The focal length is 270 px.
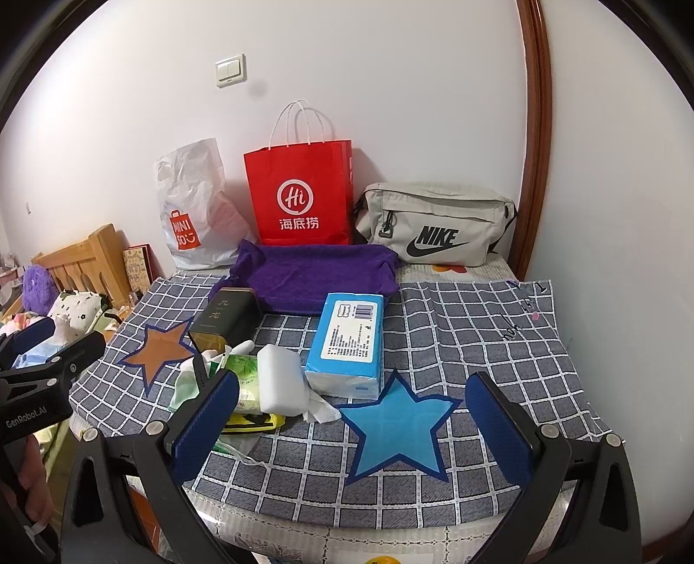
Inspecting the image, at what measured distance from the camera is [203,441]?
0.072 m

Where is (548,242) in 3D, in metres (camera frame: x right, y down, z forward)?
(0.517, -0.138, 0.557)

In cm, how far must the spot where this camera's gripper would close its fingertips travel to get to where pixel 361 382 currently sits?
19.6

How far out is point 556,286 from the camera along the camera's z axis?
0.529m

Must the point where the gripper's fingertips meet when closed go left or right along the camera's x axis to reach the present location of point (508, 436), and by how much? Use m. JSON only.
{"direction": "right", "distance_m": 0.050}

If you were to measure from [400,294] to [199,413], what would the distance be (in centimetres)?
46.8

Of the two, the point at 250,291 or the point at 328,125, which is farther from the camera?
the point at 328,125

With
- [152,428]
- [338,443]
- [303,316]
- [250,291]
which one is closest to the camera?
[152,428]

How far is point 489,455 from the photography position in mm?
246

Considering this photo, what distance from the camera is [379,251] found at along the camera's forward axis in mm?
592

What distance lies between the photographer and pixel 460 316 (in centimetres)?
45.8

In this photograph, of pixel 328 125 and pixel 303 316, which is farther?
pixel 328 125

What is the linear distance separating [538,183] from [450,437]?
0.669m

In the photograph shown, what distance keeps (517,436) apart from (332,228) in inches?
23.09

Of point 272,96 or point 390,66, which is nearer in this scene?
point 390,66

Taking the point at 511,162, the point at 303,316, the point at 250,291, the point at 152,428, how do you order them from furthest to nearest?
the point at 511,162, the point at 303,316, the point at 250,291, the point at 152,428

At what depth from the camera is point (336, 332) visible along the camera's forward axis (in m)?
0.358

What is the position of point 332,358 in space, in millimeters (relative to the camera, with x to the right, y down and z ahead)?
(-24, 78, 322)

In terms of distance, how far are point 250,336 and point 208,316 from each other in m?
0.083

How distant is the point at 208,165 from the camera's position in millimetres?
477

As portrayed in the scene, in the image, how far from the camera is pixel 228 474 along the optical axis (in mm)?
240

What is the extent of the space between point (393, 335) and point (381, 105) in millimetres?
538

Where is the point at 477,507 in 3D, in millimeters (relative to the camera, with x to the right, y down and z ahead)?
(137, 233, 198)

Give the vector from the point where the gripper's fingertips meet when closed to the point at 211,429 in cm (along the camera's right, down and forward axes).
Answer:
(-5.3, 1.3, -5.1)

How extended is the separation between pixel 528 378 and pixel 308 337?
0.362 meters

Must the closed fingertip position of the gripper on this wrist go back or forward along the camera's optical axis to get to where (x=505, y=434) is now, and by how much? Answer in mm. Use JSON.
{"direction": "back", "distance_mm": 59}

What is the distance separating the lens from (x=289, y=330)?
447mm
